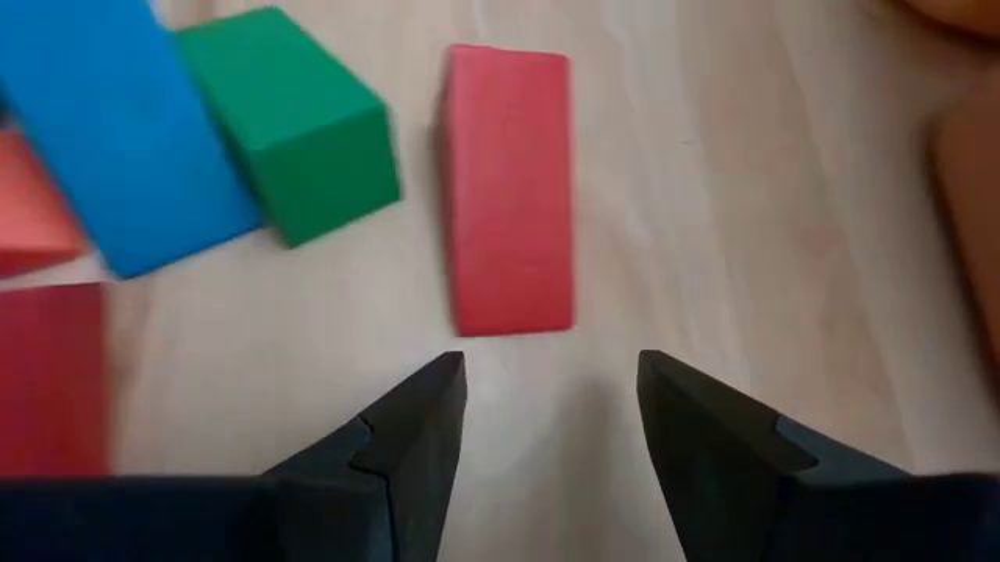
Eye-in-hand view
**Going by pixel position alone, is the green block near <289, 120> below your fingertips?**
no

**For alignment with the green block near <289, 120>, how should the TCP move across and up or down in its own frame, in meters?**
left by 0.053 m, then up by 0.051 m

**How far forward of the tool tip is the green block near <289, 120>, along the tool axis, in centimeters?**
0.8 cm

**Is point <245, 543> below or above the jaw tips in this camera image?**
below

